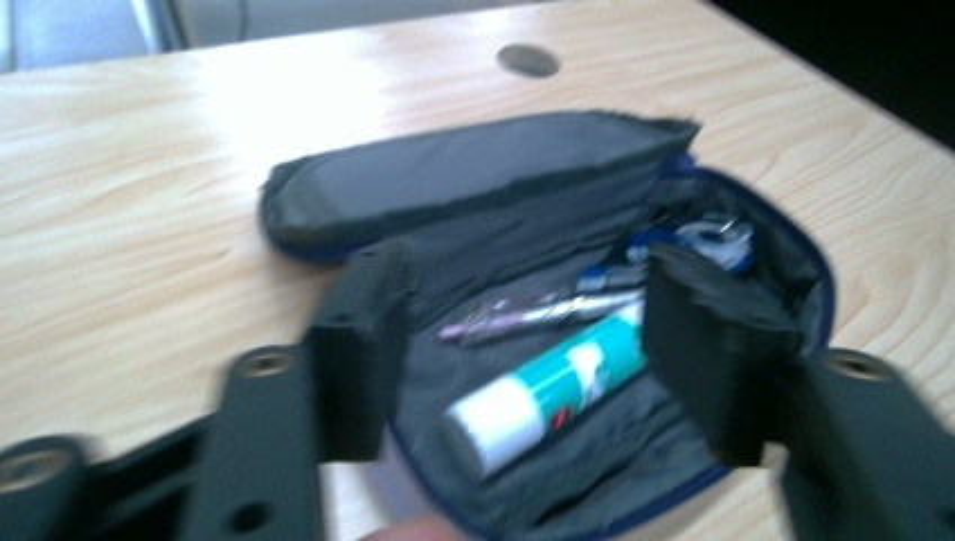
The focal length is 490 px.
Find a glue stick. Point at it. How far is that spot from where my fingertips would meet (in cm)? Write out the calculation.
Where the fingertips would meet: pixel (521, 298), depth ≈ 11.2 cm
Glue stick: pixel (498, 422), depth ≈ 16.2 cm
Forward = object depth − fingertip depth = 16.2 − 11.2 = 5.0 cm
Right of the fingertips ≈ -0.3 cm
Down from the fingertips ≈ 4.4 cm
Distance = √(forward² + right² + down²) = √(5.0² + (-0.3)² + 4.4²) = 6.7 cm
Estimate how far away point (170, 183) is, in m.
0.25
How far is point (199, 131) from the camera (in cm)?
27.9
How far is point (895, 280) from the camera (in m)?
0.28
